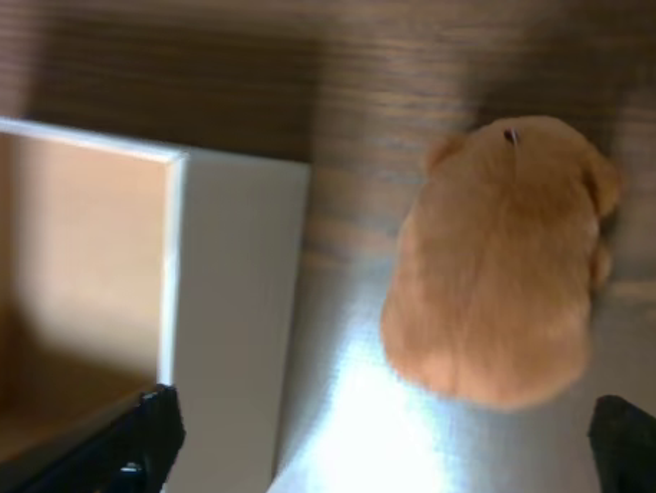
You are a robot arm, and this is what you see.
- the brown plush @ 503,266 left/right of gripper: right
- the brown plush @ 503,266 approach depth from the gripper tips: 0.06 m
